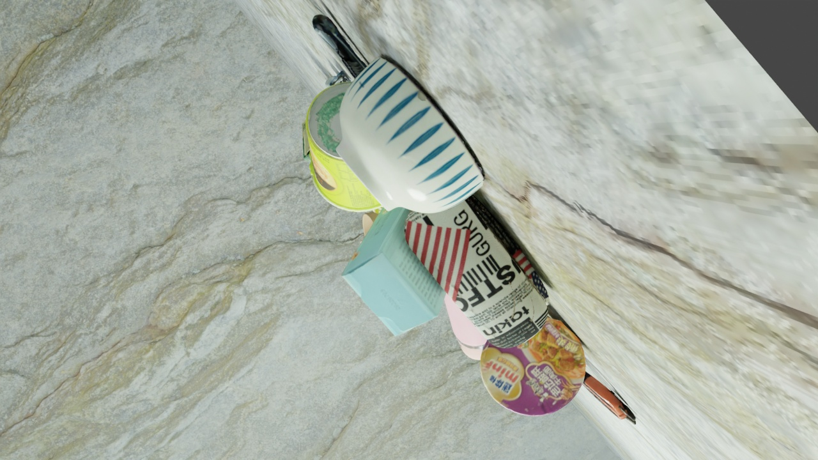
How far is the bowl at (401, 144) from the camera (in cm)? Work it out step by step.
Edges: (355, 78), (459, 203)
Physical size ≈ 11.5 cm
Size in pixels = √((459 - 355)² + (203 - 78)²) = 163 px
Focal length ≈ 590 px
Distance = focal length × physical size / size in pixels = 590 × 11.5 / 163 = 41.6 cm
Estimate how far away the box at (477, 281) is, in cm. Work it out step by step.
Edges: (410, 211), (519, 345)
Physical size ≈ 15.1 cm
Size in pixels = √((519 - 410)² + (345 - 211)²) = 173 px
Distance = focal length × physical size / size in pixels = 590 × 15.1 / 173 = 51.5 cm
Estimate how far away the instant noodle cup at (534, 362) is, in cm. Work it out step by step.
Edges: (488, 392), (583, 350)
Physical size ≈ 11.9 cm
Size in pixels = √((583 - 488)² + (392 - 350)²) = 104 px
Distance = focal length × physical size / size in pixels = 590 × 11.9 / 104 = 67.5 cm
